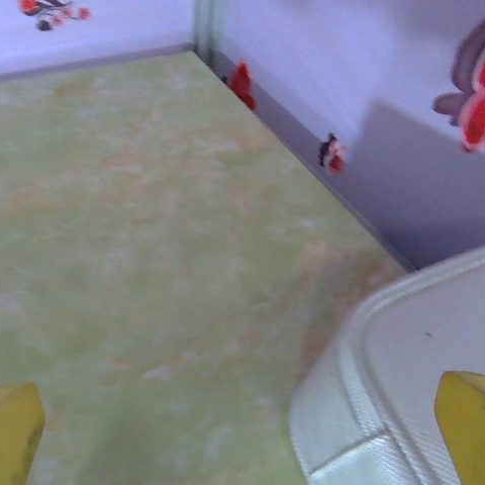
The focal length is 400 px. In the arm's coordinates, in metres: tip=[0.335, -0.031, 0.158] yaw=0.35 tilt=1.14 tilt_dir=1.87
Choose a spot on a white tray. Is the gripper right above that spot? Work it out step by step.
White tray: pixel (430, 375)
Where the gripper would land: below the image
Offset right in the image ≈ 0.085 m
Offset up in the image ≈ 0.030 m
Image right, in the arm's axes = (cos(yaw), sin(yaw)) = (cos(0.35), sin(0.35)) = (0.939, 0.343)
Image up, in the arm's axes = (-sin(yaw), cos(yaw)) = (-0.343, 0.939)
Move = offset right × image right + offset up × image up = 0.085 × (0.939, 0.343) + 0.030 × (-0.343, 0.939) = (0.070, 0.057) m
Goal = tip + move = (0.335, -0.031) + (0.070, 0.057) = (0.405, 0.026) m
Length of the move = √(0.070² + 0.057²) = 0.090 m
Lined up (within 0.02 m)? 0.090 ≥ 0.02, so no
